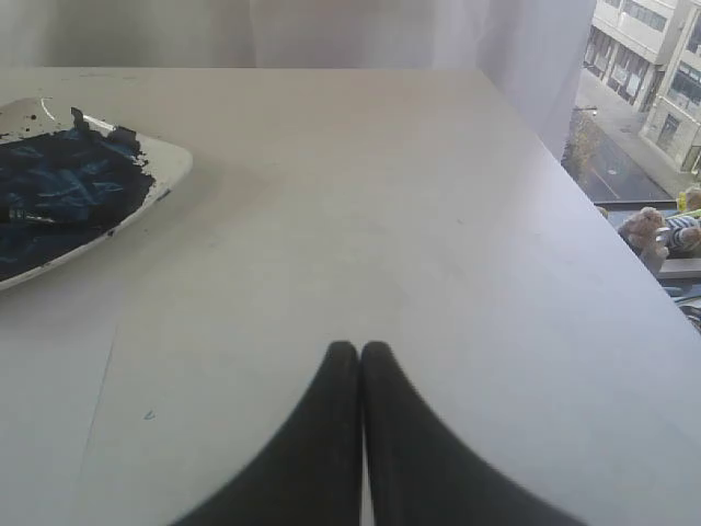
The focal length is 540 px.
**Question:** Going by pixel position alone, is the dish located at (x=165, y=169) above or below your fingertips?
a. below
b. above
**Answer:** b

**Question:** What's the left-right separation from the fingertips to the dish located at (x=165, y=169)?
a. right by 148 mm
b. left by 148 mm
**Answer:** b

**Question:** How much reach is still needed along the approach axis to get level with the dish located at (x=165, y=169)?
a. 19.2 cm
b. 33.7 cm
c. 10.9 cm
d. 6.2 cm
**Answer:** b

